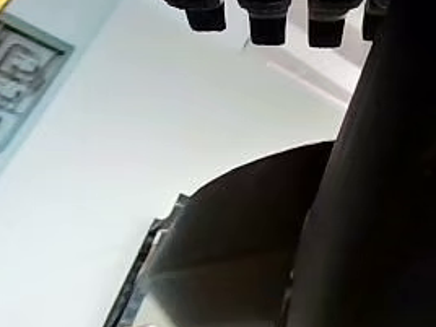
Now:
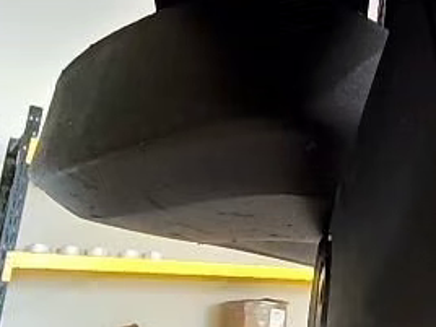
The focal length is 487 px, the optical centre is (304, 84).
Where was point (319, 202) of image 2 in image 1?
on the gripper
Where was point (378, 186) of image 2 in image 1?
on the gripper
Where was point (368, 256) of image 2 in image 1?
on the gripper
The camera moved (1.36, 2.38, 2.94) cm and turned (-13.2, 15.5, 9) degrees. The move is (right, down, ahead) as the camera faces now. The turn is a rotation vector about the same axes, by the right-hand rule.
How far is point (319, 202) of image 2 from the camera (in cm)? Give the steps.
Match in image 1: it moves with the camera, so can't triangulate
Estimated depth ~ 9.2 cm
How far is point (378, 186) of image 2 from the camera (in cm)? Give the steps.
Match in image 1: it moves with the camera, so can't triangulate
Estimated depth ~ 7.1 cm
